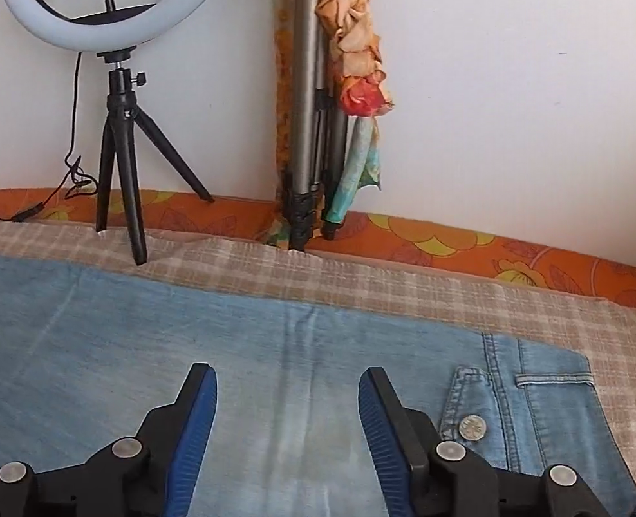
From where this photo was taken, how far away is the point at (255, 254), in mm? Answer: Roughly 387 mm.
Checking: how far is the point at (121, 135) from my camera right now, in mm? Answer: I'd estimate 336 mm.
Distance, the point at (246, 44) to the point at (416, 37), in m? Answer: About 0.160 m.
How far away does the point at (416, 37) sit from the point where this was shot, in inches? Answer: Close to 12.5 in.
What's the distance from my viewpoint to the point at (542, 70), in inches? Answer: The point at (542, 70) sits about 12.2 in away.
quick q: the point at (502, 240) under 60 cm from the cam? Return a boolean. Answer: true
